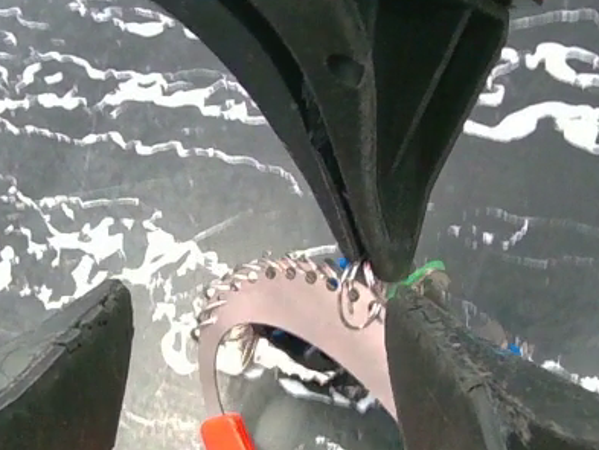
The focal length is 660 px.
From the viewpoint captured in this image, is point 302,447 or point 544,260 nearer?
point 302,447

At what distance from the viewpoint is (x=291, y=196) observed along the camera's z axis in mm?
306

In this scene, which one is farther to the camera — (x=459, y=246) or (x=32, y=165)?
(x=32, y=165)

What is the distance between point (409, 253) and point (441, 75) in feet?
0.165

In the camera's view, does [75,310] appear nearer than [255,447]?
Yes

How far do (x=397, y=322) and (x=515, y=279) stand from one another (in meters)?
0.143

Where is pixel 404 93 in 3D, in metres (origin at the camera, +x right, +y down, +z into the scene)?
(0.026, -0.033, 0.165)

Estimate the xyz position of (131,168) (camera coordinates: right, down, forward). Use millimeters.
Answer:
(-87, -29, 336)

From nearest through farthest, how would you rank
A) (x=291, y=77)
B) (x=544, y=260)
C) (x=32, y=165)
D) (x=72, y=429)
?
(x=72, y=429), (x=291, y=77), (x=544, y=260), (x=32, y=165)

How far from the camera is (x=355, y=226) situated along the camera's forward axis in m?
0.181

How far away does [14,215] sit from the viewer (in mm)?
333

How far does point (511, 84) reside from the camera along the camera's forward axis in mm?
319

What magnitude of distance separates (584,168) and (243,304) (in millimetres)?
160

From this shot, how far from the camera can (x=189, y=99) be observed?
0.359 metres

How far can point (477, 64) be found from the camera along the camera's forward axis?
0.178 metres

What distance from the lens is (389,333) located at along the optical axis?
0.140 metres

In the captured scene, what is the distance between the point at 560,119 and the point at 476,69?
141 mm

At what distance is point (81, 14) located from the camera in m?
0.431

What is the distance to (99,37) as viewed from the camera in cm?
41.0

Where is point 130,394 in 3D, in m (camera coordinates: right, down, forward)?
(-0.068, 0.068, 0.262)

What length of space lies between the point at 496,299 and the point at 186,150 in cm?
16.9

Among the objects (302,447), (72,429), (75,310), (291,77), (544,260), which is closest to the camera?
(72,429)

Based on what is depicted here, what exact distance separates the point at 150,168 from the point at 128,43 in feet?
0.366
